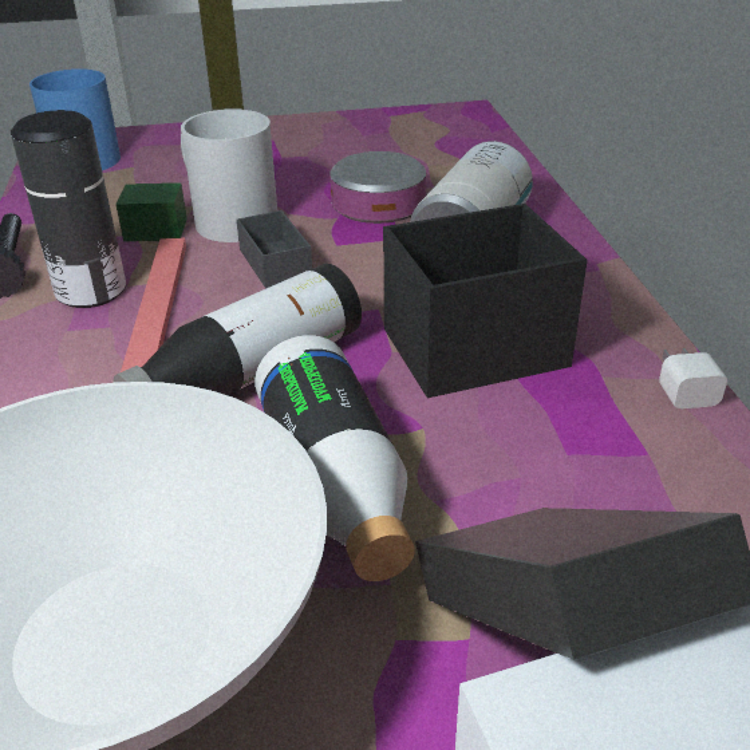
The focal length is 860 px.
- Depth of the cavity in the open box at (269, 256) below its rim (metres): 0.03 m
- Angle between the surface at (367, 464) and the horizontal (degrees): 29 degrees
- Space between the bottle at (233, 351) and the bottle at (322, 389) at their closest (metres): 0.02 m
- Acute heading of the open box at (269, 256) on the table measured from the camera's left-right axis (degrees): 66 degrees
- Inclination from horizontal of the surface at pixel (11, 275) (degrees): 90 degrees
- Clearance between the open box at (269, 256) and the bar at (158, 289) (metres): 0.04 m
